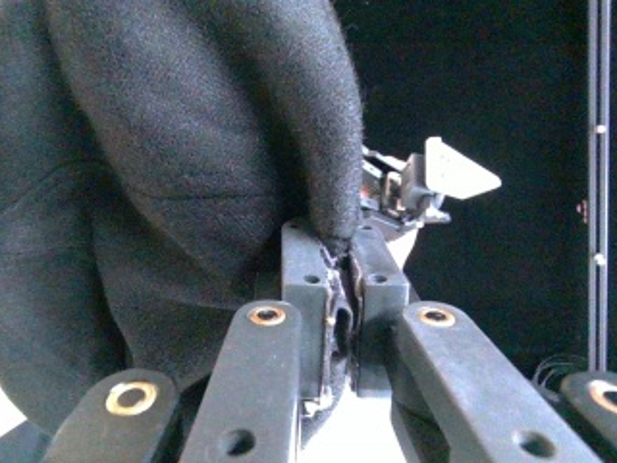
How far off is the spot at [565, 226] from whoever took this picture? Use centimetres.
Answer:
Close to 116.3 centimetres.
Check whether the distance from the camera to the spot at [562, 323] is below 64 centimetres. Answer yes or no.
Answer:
No
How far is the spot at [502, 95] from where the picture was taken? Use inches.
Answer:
The spot at [502, 95] sits about 44.2 inches away.
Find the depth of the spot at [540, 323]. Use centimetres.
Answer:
124.9 centimetres or so.
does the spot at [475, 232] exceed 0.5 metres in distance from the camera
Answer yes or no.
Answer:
Yes
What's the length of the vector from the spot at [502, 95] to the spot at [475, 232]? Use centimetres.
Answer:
My estimate is 38.7 centimetres.
